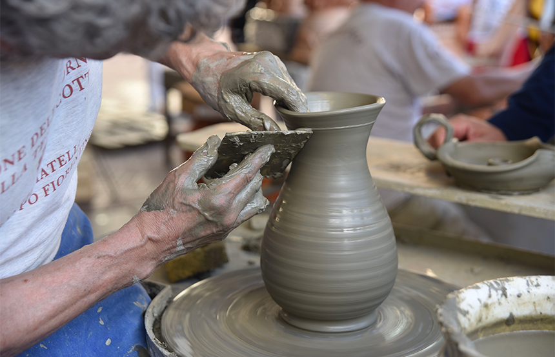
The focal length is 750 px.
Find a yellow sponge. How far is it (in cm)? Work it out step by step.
Position in the image: (197, 261)
Opposite edges: (168, 273), (224, 250)
Apparent span = sqrt((224 - 168)^2 + (273 - 250)^2) = 61 px
Real span ≈ 8.7 cm
Depth = focal length * real span / apparent span = 750 * 8.7 / 61 = 107.0 cm
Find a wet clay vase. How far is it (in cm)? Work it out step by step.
Position in the image: (330, 222)
Opposite edges: (324, 330), (336, 92)
Apparent span = sqrt((336 - 324)^2 + (330 - 92)^2) = 238 px
Real span ≈ 27.5 cm
Depth = focal length * real span / apparent span = 750 * 27.5 / 238 = 86.7 cm
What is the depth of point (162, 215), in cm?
78.2
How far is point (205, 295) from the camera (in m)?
0.951
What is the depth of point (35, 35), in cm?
63.2
